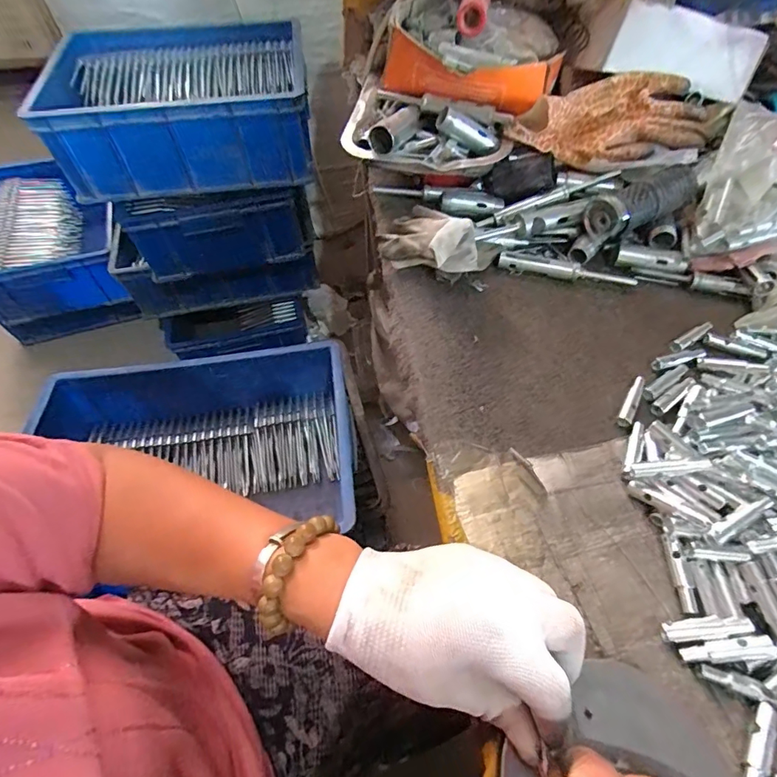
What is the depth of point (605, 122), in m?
0.452
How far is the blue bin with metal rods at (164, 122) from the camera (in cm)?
79.4
